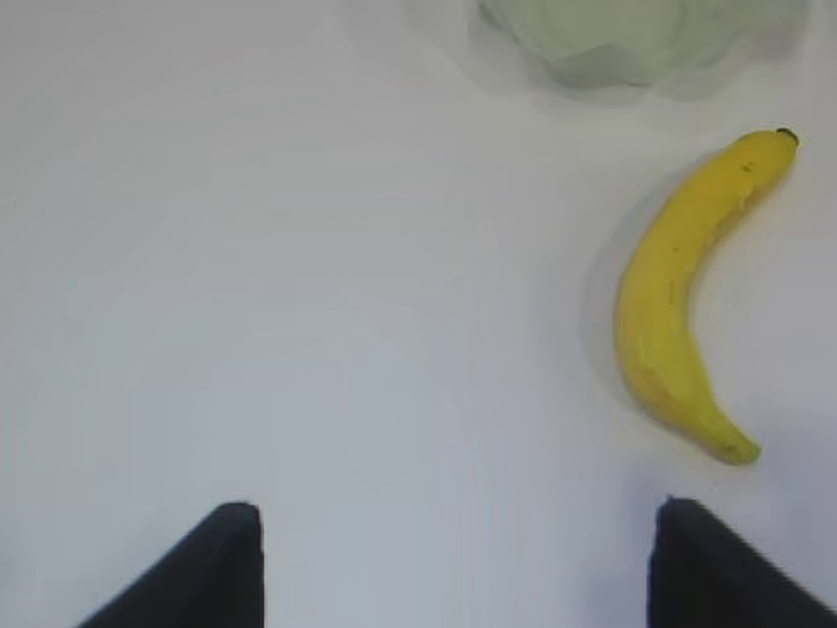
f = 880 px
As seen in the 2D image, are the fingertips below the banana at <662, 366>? yes
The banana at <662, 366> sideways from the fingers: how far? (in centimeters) 9.8 centimeters to the right
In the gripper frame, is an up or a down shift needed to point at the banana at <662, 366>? down
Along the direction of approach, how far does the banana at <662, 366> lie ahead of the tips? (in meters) 0.269 meters
